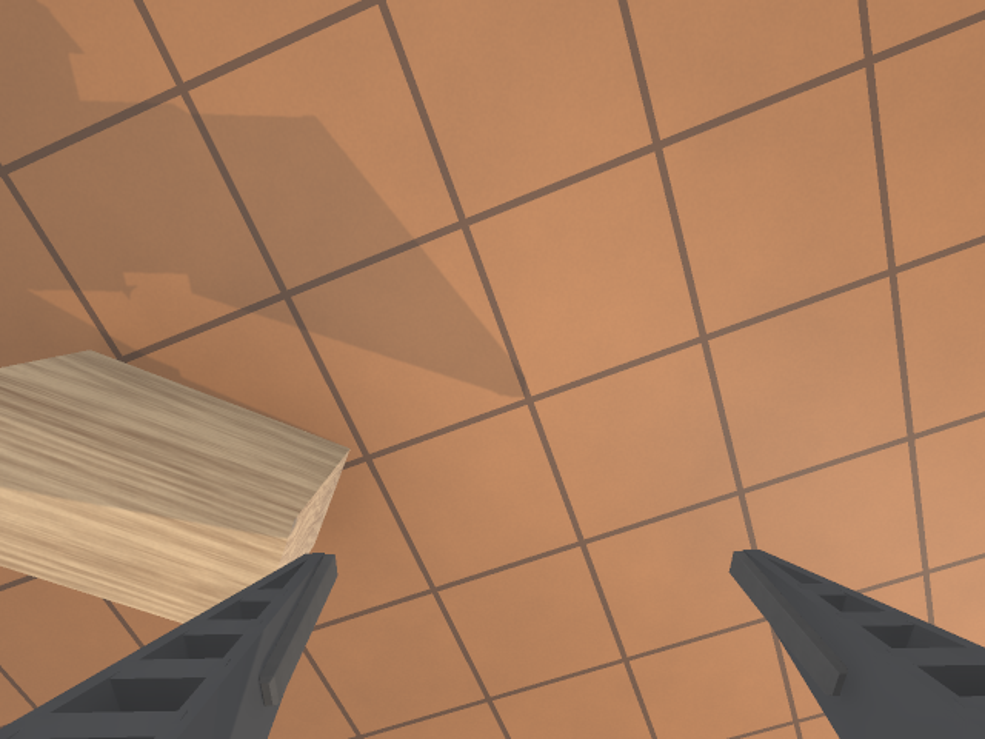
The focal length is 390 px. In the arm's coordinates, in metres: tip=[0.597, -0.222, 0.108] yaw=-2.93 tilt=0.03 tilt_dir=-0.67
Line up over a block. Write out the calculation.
Block: pixel (151, 485)
Where the gripper would land: (521, 467)
Gap right in the image ≈ -0.071 m
Gap up in the image ≈ 0.012 m (measured in the arm's xy plane; from this camera angle, the point appears below the landing spot)
Image right, in the arm's axes = (cos(yaw), sin(yaw)) = (cos(-2.93), sin(-2.93)) = (-0.978, -0.210)
Image up, in the arm's axes = (-sin(yaw), cos(yaw)) = (0.210, -0.978)
Move = gap right · image right + gap up · image up = -0.071 · (-0.978, -0.210) + 0.012 · (0.210, -0.978) = (0.072, 0.003) m
New position = tip + move = (0.597, -0.222) + (0.072, 0.003) = (0.669, -0.219) m
Distance to move = √(0.072² + 0.003²) = 0.072 m
Lined up before the move (within 0.02 m)? 0.072 ≥ 0.02, so no
